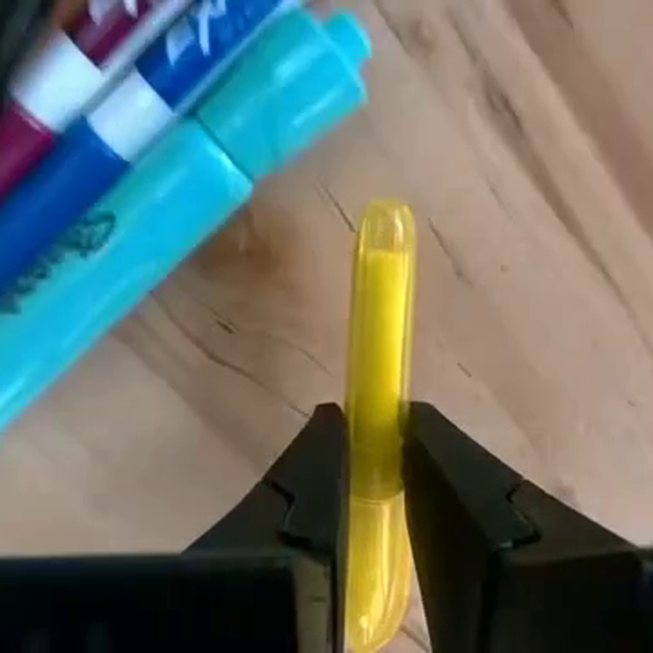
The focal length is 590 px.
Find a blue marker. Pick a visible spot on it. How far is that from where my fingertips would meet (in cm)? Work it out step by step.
Where the fingertips would meet: pixel (380, 427), depth ≈ 10.9 cm
Blue marker: pixel (196, 48), depth ≈ 9.5 cm
Ahead = object depth - fingertip depth = 9.5 - 10.9 = -1.4 cm
Right of the fingertips ≈ -3.1 cm
Down from the fingertips ≈ -6.4 cm
Distance = sqrt(ahead^2 + right^2 + down^2) = sqrt((-1.4)^2 + (-3.1)^2 + (-6.4)^2) = 7.2 cm
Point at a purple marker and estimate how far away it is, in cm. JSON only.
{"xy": [84, 60], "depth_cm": 9.6}
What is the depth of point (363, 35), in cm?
9.7
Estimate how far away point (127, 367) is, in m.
0.126
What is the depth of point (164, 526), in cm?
13.8
